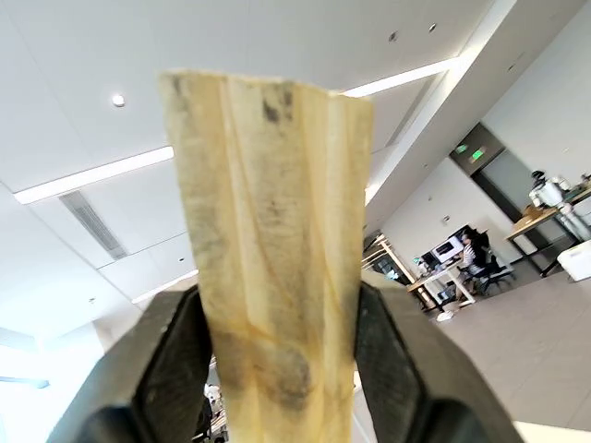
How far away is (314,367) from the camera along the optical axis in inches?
3.03

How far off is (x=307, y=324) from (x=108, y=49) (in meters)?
1.935

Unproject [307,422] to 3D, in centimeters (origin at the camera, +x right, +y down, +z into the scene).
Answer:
(0.4, 5.1, 8.1)

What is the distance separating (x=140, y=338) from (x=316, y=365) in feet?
0.146

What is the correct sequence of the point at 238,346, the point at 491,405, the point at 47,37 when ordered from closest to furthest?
the point at 491,405, the point at 238,346, the point at 47,37

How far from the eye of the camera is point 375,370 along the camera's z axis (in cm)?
7.0

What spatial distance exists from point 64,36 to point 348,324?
1918mm

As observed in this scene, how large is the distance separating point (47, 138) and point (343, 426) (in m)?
2.242

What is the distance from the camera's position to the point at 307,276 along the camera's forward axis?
0.226 feet

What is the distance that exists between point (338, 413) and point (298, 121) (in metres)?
0.083

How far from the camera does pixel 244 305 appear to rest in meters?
0.071

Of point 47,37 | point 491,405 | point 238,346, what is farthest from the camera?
point 47,37

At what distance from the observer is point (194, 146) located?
0.061 m

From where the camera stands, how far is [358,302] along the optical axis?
0.078 metres

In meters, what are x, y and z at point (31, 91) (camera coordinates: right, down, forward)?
(-1.340, -0.790, 1.421)

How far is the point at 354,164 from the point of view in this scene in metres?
0.066

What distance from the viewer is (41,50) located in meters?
1.296

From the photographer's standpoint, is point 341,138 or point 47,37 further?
point 47,37

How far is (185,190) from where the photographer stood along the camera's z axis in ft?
0.213

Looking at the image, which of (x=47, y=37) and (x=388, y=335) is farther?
(x=47, y=37)

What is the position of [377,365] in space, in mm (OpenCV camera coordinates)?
(21, 30, 69)
